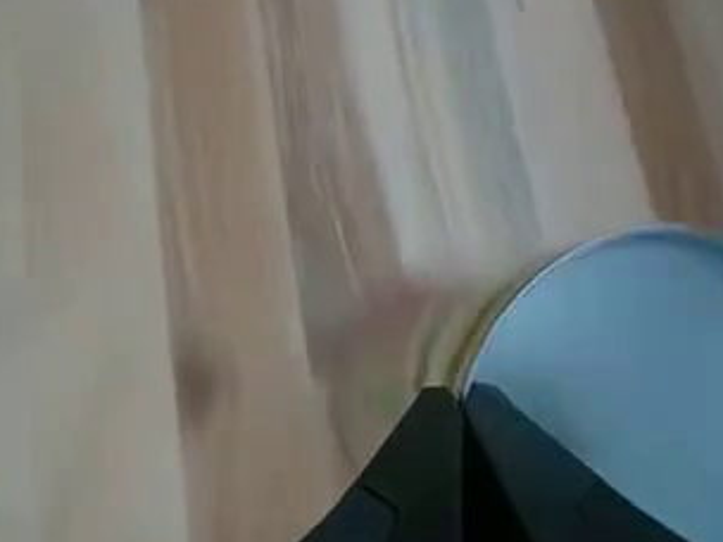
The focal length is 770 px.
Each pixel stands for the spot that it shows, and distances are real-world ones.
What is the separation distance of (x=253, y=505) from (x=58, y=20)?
0.610ft

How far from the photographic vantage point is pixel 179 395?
0.806 feet

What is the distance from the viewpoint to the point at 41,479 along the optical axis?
235 millimetres

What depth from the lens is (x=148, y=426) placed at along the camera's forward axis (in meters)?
0.242

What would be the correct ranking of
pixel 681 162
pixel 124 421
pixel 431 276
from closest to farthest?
1. pixel 124 421
2. pixel 431 276
3. pixel 681 162

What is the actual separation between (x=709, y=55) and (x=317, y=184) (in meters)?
0.164

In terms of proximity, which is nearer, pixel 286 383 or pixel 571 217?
pixel 286 383

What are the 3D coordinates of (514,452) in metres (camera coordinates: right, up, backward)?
(0.016, -0.019, -0.080)

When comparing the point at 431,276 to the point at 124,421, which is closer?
the point at 124,421

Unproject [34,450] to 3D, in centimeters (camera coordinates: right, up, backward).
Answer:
(-10.1, -5.6, -23.7)

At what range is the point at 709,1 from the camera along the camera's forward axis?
308 millimetres

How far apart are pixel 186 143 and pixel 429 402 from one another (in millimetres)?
198

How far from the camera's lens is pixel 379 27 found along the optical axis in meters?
0.292

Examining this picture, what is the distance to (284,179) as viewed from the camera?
270 millimetres

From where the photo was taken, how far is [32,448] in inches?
9.35

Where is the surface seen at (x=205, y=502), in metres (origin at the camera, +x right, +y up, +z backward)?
(-0.048, -0.072, -0.237)

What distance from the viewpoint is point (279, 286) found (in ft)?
0.849

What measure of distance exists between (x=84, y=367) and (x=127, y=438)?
0.027m

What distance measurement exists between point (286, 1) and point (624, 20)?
0.431 ft

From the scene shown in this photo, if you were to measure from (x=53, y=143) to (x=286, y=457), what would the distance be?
13.4 centimetres

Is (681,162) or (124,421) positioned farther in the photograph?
(681,162)

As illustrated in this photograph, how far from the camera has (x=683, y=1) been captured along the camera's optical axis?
0.307 metres

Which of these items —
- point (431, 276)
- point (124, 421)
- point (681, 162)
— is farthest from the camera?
point (681, 162)
